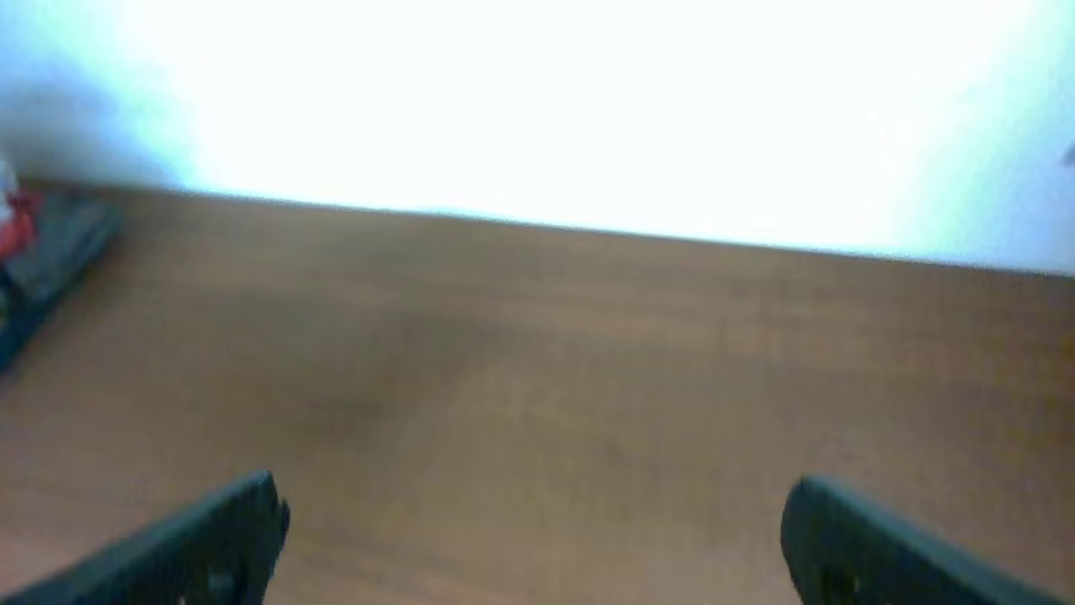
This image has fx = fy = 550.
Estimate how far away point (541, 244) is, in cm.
60.6
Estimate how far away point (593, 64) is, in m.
0.480
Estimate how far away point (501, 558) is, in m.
0.411
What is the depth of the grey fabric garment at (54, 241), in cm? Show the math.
Actual size ≈ 6.5 cm
Endpoints: (36, 226), (82, 265)
Size in the image = sqrt((82 - 36)^2 + (265 - 226)^2) = 60 px
Distance from the camera = focal length * actual size / size in the image = 550 * 6.5 / 60 = 59.6 cm
